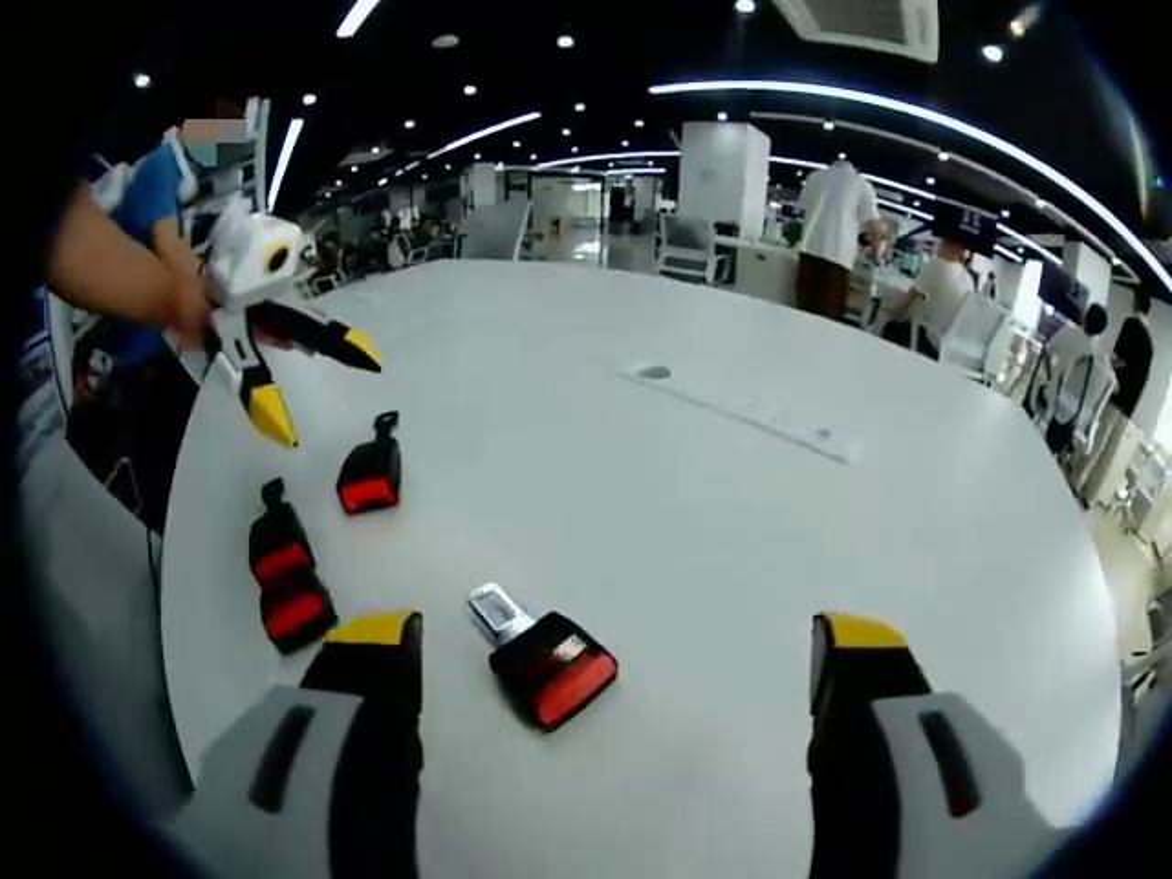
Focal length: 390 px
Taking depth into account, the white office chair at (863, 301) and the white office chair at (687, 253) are 1.394 m apart.
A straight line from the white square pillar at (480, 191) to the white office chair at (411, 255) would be 1.723 m long.
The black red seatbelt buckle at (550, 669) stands 0.025 m high.
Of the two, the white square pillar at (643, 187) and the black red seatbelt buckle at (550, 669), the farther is the white square pillar.
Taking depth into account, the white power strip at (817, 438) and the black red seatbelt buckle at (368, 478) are 0.406 m apart.
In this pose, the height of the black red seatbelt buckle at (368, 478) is 0.030 m.
